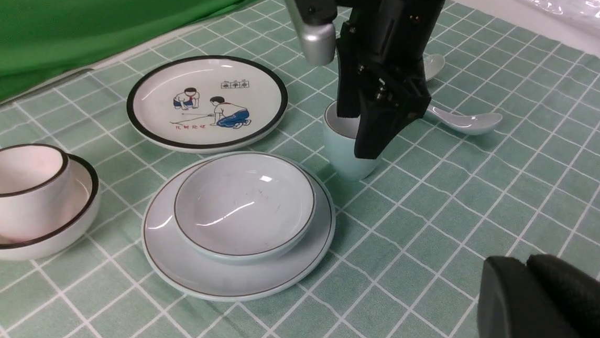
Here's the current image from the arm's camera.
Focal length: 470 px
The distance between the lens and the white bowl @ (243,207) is 47.7cm.
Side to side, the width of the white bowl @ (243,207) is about 12.6cm.
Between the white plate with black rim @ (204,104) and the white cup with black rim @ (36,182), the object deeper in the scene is the white plate with black rim.
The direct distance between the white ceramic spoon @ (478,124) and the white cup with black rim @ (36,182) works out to 47.7cm.
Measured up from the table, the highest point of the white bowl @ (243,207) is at 4.8cm.
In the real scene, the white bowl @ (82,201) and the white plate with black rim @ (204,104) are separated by 21.3cm, point to point.
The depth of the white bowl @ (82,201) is 42.5cm.
